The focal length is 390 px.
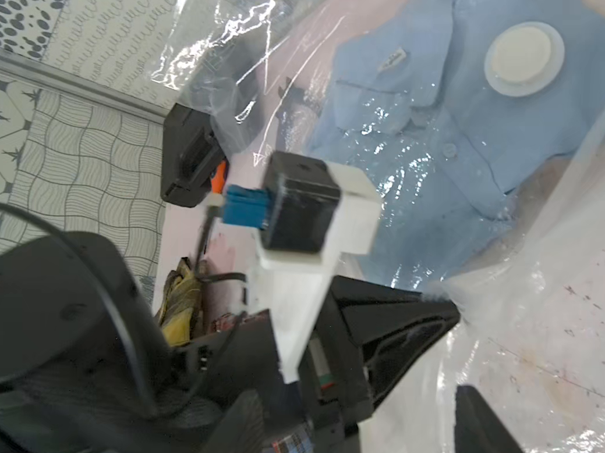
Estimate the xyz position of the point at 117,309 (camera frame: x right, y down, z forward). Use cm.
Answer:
(-6.6, 2.7, 15.6)

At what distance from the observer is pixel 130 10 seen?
653 mm

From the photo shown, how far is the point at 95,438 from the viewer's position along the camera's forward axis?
0.159 m

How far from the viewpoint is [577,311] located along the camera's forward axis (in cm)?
24.3

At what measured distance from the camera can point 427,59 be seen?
35.9 cm

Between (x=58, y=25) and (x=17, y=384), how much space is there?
2.433ft

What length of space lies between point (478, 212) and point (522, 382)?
0.120 m

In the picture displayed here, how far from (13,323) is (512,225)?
11.58 inches

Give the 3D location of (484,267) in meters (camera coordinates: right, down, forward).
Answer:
(0.146, 0.030, 0.298)

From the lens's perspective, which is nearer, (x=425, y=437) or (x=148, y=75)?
(x=425, y=437)

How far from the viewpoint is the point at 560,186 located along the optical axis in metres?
0.261

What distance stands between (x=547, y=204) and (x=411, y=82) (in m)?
0.173

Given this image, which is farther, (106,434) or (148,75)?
(148,75)

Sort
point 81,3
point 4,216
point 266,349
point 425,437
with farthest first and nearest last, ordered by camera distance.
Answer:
point 4,216
point 81,3
point 425,437
point 266,349

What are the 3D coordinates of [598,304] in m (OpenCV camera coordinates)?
(0.191, 0.047, 0.234)

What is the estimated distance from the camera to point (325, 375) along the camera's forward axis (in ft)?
0.606

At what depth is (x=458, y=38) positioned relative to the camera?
34.6 centimetres

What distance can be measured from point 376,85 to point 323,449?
325 millimetres

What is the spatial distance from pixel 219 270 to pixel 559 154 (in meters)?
0.502

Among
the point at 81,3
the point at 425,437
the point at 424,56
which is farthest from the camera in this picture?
the point at 81,3

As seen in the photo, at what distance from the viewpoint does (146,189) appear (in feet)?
2.960

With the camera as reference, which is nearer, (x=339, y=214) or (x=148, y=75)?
(x=339, y=214)

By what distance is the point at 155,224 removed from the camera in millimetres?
902
